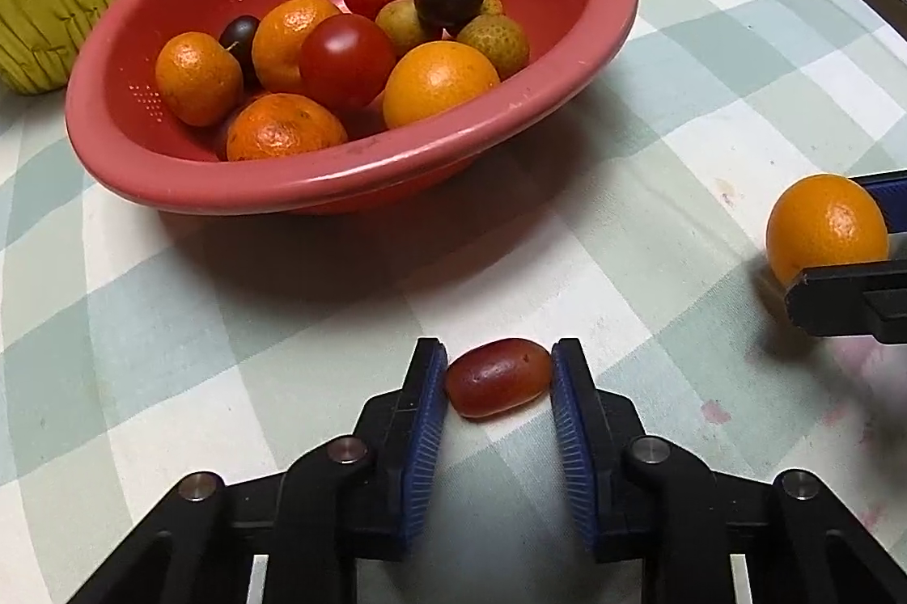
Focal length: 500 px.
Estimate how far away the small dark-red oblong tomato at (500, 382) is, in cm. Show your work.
Real size ≈ 1.8 cm
Edge pixels: (486, 343), (512, 412)
Size in the image = √((512 - 486)² + (412 - 343)²) = 74 px
Depth = focal length × real size / size in the image = 500 × 1.8 / 74 = 12.2 cm
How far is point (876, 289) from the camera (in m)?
0.090
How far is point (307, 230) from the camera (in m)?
0.153
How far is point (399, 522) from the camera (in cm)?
6.7
